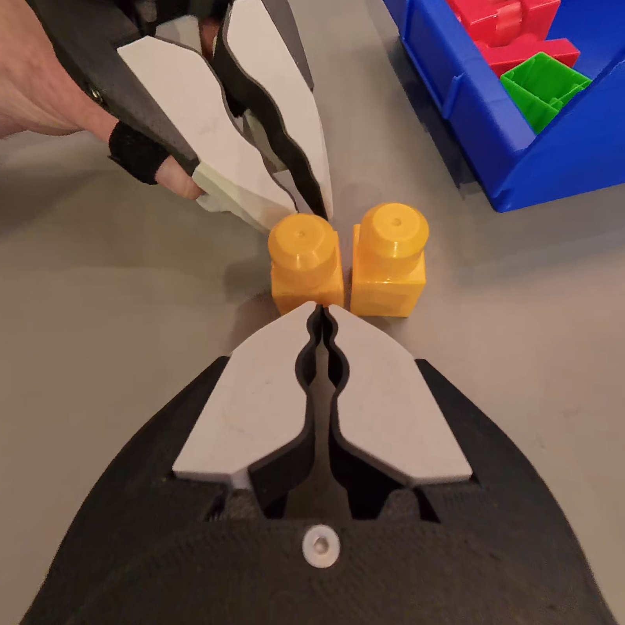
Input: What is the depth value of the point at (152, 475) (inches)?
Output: The depth is 2.5 in.
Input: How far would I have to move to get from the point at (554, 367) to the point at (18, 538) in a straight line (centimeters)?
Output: Somewhere around 26.3 cm.
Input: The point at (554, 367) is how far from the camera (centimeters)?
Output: Close to 15.1 cm.
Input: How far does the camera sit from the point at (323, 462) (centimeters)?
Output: Roughly 14.4 cm.
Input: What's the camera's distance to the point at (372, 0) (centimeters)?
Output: Close to 28.2 cm.
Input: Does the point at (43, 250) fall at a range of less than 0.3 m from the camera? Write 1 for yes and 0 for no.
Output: 1
